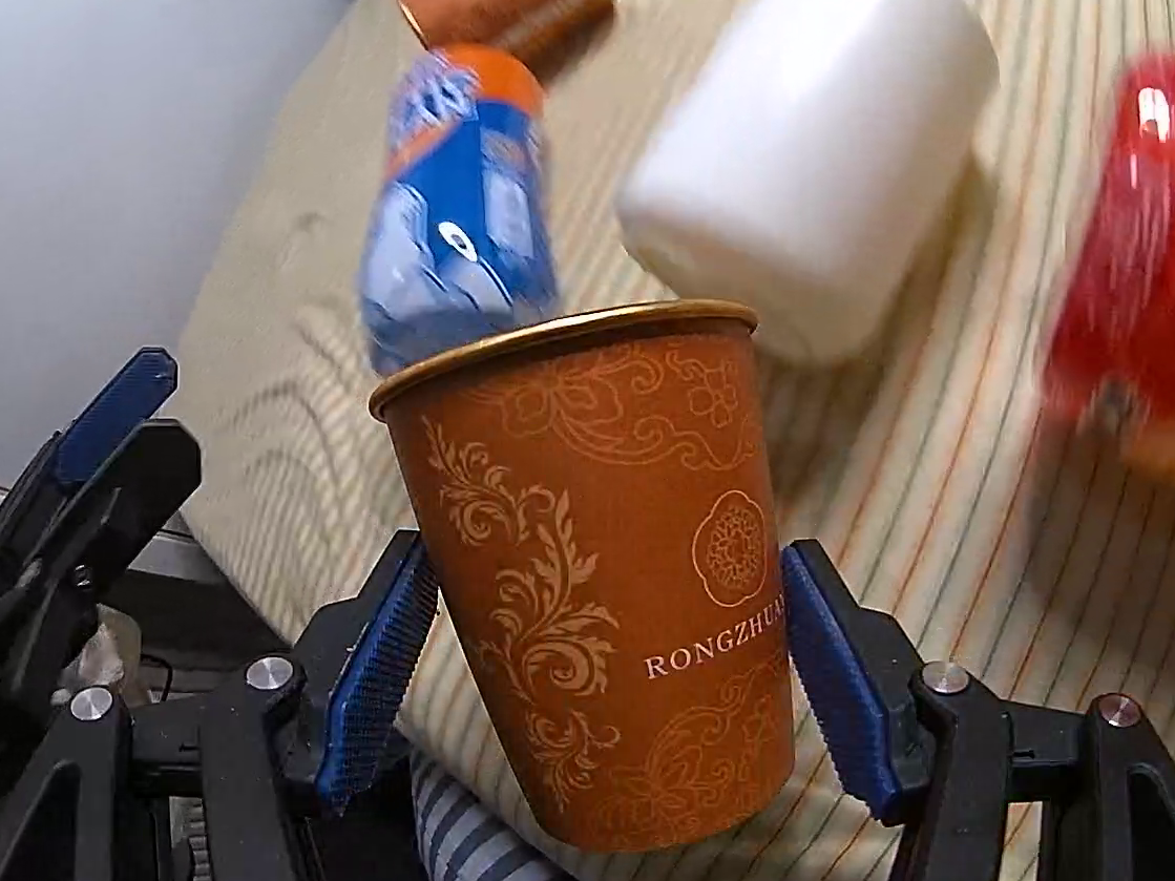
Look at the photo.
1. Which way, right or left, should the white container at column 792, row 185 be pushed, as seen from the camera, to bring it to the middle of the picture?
Left
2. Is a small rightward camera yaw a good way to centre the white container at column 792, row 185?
Yes
